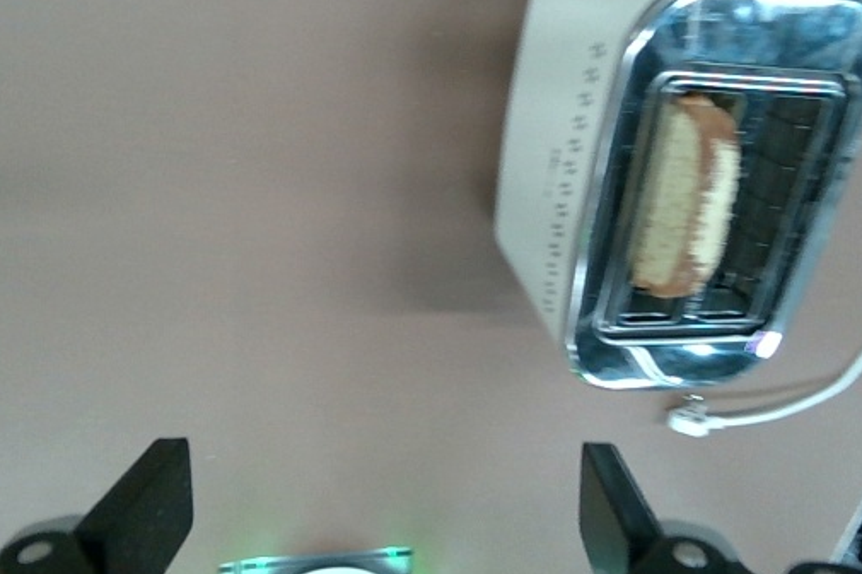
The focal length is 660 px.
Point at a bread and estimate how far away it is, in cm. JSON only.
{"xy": [692, 175], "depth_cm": 31.9}
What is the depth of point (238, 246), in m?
0.51
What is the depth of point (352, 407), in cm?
60.1
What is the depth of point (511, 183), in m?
0.49
